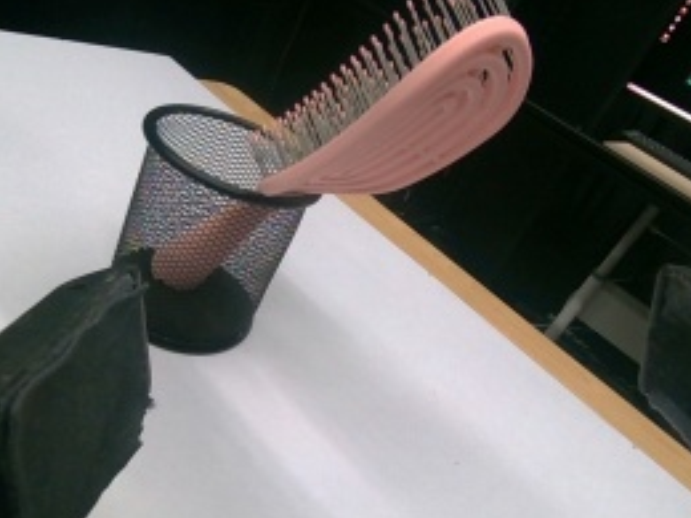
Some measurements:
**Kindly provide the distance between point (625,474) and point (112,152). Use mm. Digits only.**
420

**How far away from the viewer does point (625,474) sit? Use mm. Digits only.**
379

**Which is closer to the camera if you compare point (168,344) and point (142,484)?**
point (142,484)

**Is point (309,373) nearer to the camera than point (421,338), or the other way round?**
point (309,373)

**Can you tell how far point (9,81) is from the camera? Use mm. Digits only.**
438

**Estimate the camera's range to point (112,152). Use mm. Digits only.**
424

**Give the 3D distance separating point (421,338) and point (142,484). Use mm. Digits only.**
223

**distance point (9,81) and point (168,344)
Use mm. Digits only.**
287

